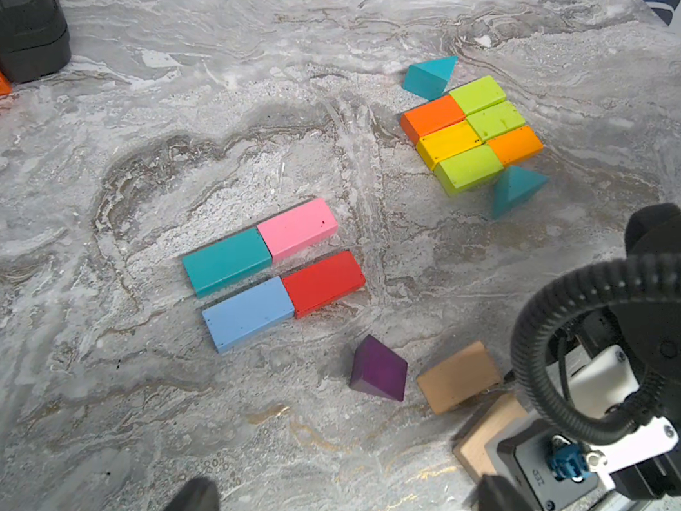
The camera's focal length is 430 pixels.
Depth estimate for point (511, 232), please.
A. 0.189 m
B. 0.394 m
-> B.
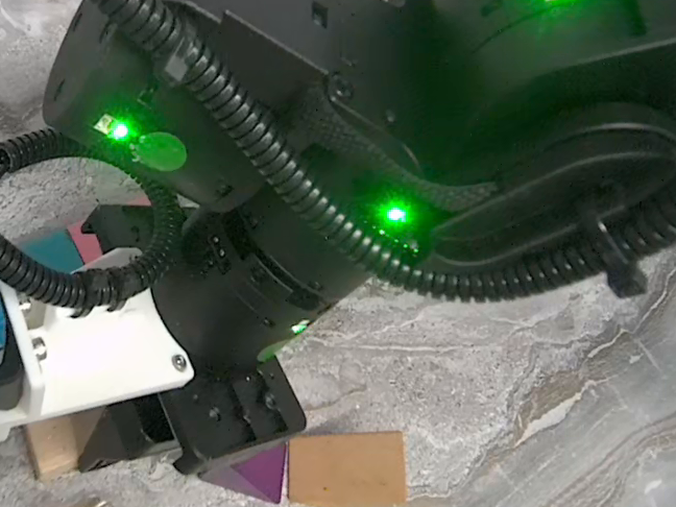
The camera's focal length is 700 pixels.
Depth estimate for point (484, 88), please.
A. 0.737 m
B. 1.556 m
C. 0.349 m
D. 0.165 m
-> D.
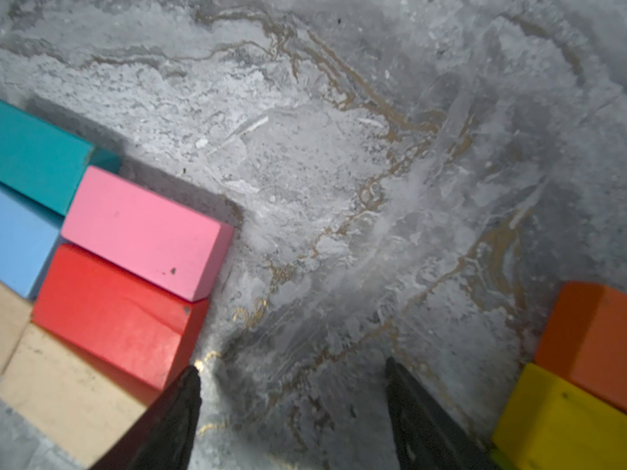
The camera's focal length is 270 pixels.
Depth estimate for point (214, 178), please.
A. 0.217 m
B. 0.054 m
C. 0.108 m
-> C.
